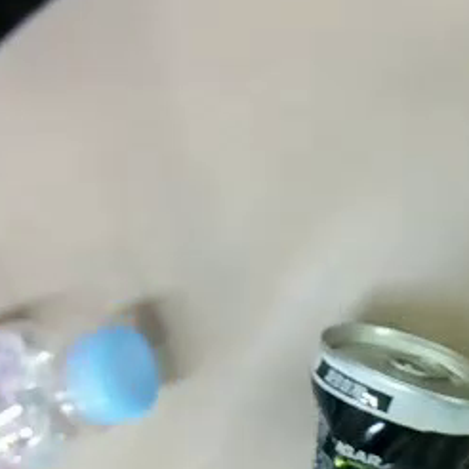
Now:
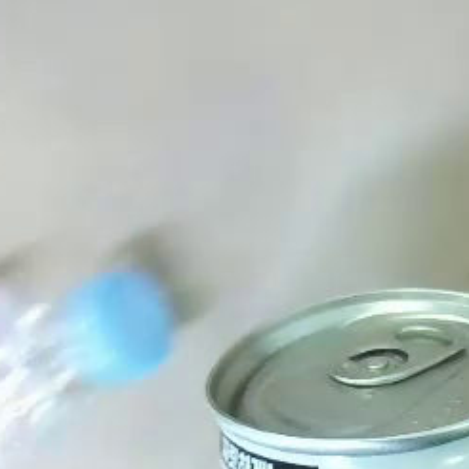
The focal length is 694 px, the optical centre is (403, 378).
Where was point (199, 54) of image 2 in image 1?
[210, 153]
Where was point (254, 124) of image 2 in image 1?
[249, 219]
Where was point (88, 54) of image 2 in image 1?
[117, 140]
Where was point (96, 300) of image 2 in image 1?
[99, 350]
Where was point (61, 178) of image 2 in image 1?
[81, 243]
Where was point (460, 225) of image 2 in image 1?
[413, 322]
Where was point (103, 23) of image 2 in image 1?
[133, 115]
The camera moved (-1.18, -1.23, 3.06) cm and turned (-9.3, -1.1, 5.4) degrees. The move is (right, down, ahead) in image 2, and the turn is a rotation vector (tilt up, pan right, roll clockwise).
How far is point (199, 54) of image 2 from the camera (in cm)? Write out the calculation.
Same point in image 1: (210, 153)
Lens distortion: too large to triangulate
Depth: about 17.5 cm
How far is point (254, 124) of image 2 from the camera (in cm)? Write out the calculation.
Same point in image 1: (249, 219)
Lens distortion: too large to triangulate
Depth: about 18.3 cm
